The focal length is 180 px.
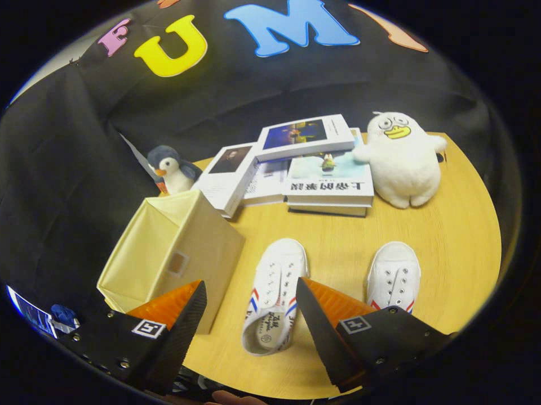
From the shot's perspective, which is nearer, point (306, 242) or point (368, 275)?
point (368, 275)

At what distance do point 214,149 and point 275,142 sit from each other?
0.486 meters

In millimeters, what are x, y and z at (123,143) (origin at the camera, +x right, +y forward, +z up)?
(-923, 848, 458)

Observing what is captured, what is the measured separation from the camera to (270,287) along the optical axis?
265 millimetres

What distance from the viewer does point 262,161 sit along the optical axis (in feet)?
1.513

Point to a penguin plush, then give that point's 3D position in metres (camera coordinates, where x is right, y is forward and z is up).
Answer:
(171,169), at (-0.299, 0.500, 0.120)

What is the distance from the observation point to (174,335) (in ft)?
0.192

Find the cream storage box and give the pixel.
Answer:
(165, 252)

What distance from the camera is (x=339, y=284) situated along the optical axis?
10.73 inches

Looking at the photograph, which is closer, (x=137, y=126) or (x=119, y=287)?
(x=119, y=287)

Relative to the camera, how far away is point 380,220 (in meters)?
0.321

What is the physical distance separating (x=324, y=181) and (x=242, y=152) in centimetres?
32.3

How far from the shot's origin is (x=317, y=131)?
0.436m

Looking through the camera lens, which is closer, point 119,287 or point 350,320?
point 350,320

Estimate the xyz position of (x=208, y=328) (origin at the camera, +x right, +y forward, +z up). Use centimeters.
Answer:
(-11.6, 27.4, -29.1)

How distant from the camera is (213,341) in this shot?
25.5 cm

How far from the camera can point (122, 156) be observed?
0.853 meters

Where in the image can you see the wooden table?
[298,369]

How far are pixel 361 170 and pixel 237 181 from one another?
292 millimetres

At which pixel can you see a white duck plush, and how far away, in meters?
(402, 157), 0.253 meters

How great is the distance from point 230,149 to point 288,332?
24.73 inches
